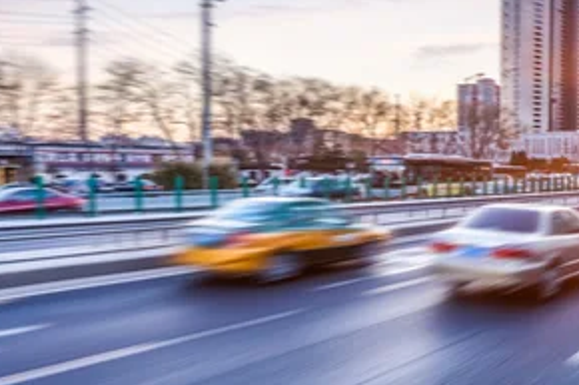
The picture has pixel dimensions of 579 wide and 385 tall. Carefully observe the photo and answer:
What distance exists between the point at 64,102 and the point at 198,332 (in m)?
56.9

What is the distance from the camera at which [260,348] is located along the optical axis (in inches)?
282

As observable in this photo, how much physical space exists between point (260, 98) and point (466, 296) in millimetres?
61808

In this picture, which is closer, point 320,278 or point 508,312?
point 508,312

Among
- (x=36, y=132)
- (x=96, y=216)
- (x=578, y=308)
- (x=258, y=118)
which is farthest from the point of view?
(x=258, y=118)

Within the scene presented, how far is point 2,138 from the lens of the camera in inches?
2251

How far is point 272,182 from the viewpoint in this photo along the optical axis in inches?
1579

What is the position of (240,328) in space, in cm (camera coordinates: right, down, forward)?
(-58, 161, 818)

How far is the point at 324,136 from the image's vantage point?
8014 centimetres

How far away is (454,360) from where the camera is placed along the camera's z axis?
264 inches

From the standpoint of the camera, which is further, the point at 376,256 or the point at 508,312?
the point at 376,256

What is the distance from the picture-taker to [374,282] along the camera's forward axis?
11.9 meters

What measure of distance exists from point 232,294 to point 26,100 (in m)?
52.6

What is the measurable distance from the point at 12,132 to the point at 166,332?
54299 mm

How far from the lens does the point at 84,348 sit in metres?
7.16

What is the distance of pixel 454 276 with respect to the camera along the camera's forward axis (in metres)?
10.0

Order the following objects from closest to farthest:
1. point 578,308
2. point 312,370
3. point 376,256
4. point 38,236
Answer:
1. point 312,370
2. point 578,308
3. point 376,256
4. point 38,236

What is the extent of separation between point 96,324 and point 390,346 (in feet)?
11.8

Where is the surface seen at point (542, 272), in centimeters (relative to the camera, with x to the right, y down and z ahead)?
(357, 114, 985)

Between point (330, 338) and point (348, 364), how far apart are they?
1.08 m

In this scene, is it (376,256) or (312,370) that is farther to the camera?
(376,256)

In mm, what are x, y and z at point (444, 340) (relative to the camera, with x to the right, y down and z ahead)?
(1689, 1616, 7554)

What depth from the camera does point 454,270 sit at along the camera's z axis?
32.9 ft
